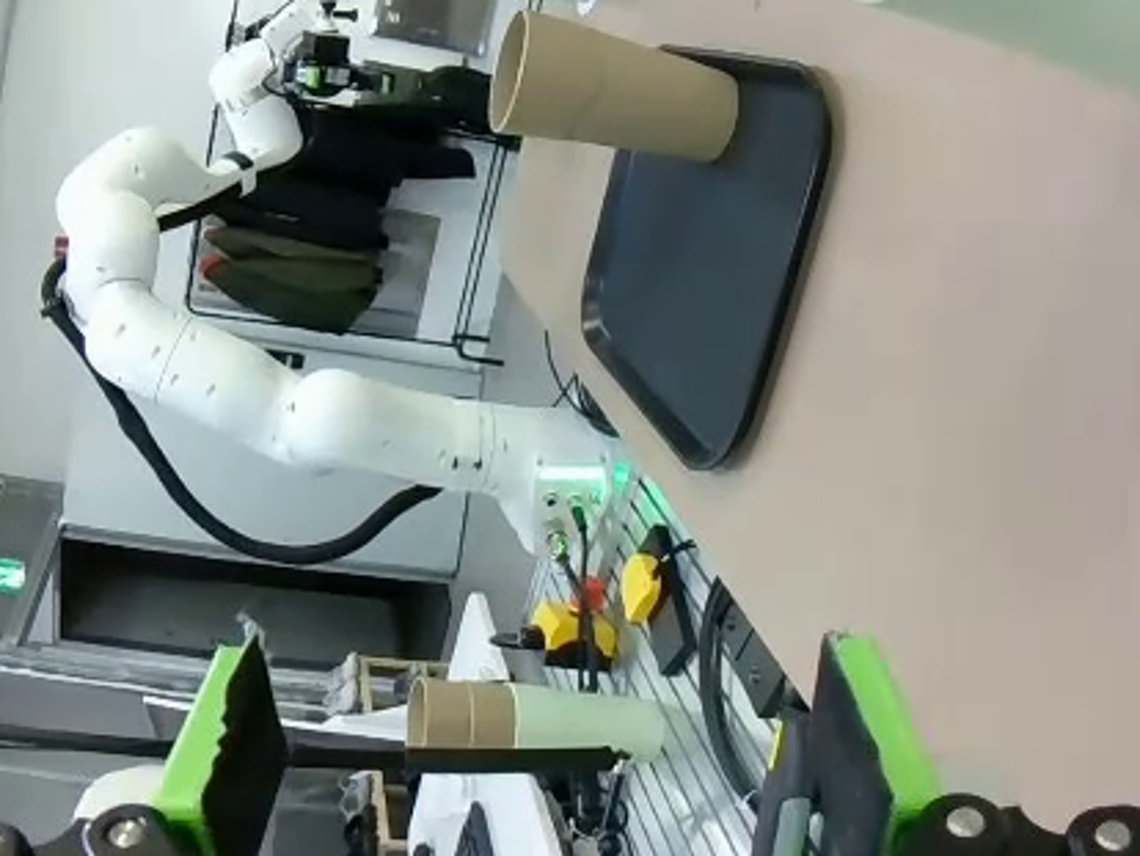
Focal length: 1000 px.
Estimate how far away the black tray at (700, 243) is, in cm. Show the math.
Actual size ≈ 26.3 cm
Edges: (651, 422), (752, 59)
Apparent size = √((752 − 651)² + (422 − 59)²) = 377 px
Distance from the camera = focal length × actual size ÷ apparent size = 1000 × 26.3 ÷ 377 = 69.8 cm
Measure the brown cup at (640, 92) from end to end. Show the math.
Actual size ≈ 16.8 cm
Edges: (497, 69), (736, 109)
Apparent size = √((736 − 497)² + (109 − 69)²) = 242 px
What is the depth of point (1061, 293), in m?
0.36
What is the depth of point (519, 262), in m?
1.18
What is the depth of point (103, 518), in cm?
431.9
